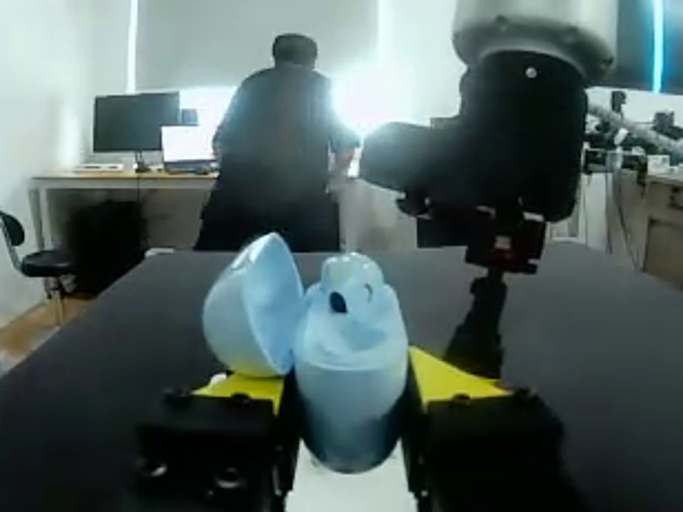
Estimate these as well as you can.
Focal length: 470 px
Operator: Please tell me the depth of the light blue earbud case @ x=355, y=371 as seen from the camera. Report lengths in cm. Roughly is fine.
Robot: 10
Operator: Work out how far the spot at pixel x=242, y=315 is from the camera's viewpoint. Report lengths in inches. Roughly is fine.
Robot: 4
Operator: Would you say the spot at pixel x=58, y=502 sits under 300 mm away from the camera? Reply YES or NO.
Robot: YES
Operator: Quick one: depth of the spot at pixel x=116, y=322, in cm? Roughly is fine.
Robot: 43
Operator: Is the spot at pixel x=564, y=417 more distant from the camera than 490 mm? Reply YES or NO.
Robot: NO
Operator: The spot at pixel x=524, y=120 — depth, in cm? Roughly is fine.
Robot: 20
